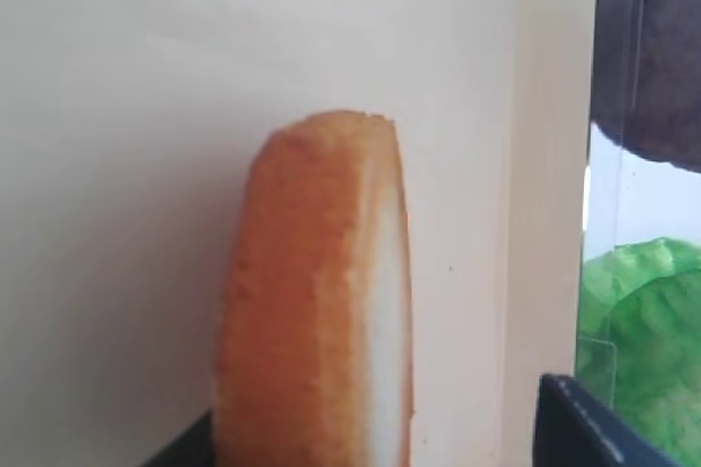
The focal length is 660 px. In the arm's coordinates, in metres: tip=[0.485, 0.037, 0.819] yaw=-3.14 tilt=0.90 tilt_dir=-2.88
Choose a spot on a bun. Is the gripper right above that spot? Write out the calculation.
Bun: pixel (312, 358)
Where the gripper would land: (258, 351)
Gap right in the picture ≈ -0.038 m, after correcting for the viewing angle (in raw pixels, the point is right of the landing spot)
Gap up in the picture ≈ 0.021 m
Picture right, in the arm's axes = (cos(yaw), sin(yaw)) = (cos(-3.14), sin(-3.14)) = (-1.000, -0.002)
Picture up, in the arm's axes = (-sin(yaw), cos(yaw)) = (0.002, -1.000)
Move = gap right * picture right + gap up * picture up = -0.038 * (-1.000, -0.002) + 0.021 * (0.002, -1.000) = (0.038, -0.021) m
Goal = tip + move = (0.485, 0.037) + (0.038, -0.021) = (0.523, 0.016) m
Length of the move = sqrt(0.038^2 + (-0.021)^2) = 0.043 m
Lined up (within 0.02 m)? 0.043 >= 0.02, so no
